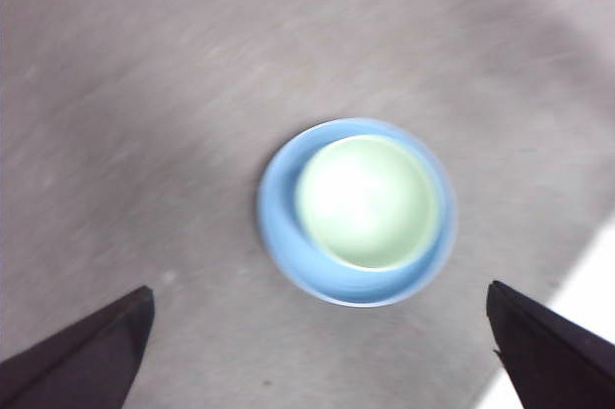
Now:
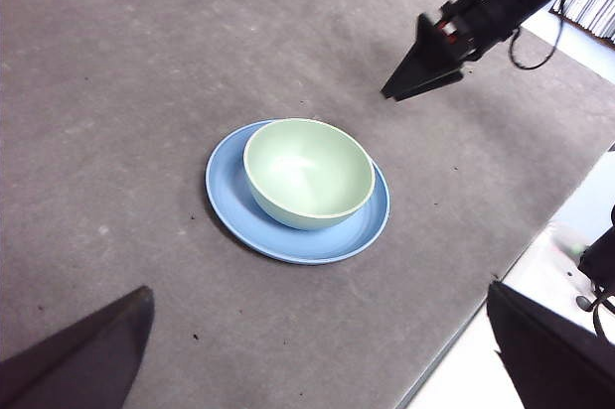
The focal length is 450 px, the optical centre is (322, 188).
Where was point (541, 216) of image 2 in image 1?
[614, 204]
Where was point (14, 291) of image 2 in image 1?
hidden
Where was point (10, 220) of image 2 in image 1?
[83, 277]
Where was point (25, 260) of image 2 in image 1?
hidden
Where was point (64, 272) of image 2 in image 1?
hidden
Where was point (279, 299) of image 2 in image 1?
[341, 336]
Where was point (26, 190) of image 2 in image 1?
[90, 239]
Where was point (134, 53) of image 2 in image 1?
[162, 34]
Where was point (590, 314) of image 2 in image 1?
out of view
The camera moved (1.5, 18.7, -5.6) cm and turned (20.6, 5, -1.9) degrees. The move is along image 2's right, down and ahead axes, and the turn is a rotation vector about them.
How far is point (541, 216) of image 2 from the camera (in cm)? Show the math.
Match in image 1: (614, 204)
Lens distortion: small
Corrected for the turn = (614, 204) rotated by (-20.6, -5, 1.9) degrees = (579, 380)
Parallax in y = 380 − 216 = 164 px
Pixels from centre = 380 − 188 = 192 px
Depth = (focal length × move down − pixels from centre × move ahead) ÷ parallax = (450 × 18.7 − 192 × (-5.6)) ÷ 164 = (8415 − (-1075.2)) ÷ 164 = 9490.2 ÷ 164 = 57.9 cm
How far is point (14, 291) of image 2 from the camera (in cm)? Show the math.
Match in image 1: hidden, so can't triangulate
Estimated depth ≈ 36.7 cm
